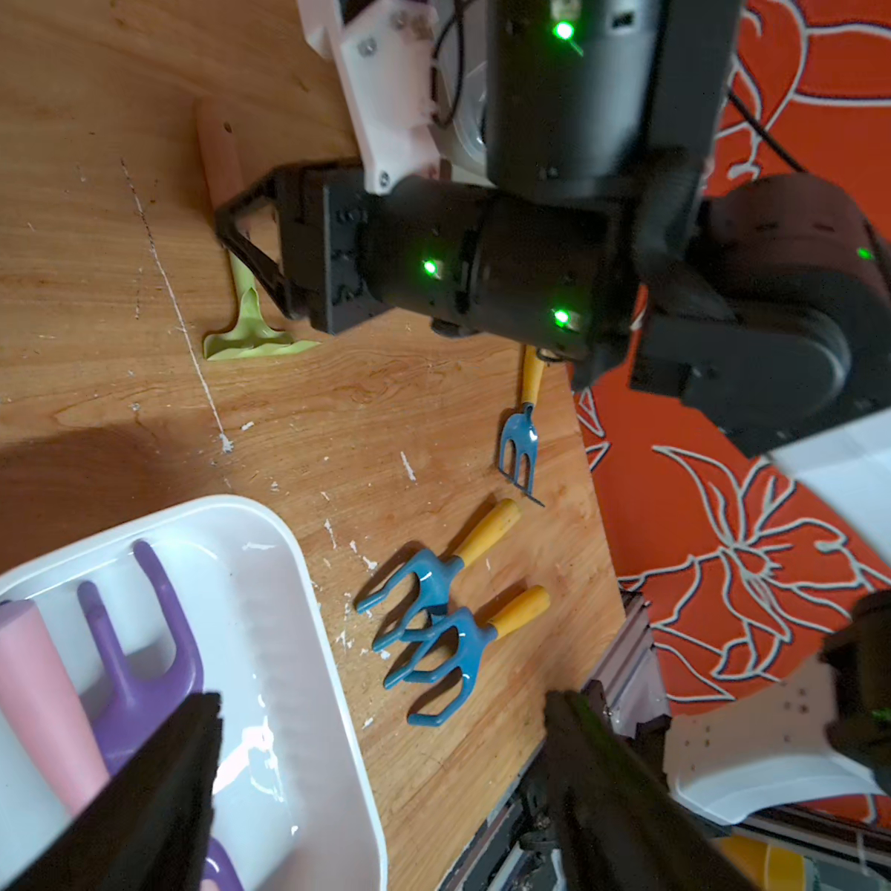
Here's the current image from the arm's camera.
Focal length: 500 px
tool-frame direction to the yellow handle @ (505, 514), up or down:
down
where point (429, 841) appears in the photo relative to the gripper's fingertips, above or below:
below
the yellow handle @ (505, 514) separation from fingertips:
0.424m
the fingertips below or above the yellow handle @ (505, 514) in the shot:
below
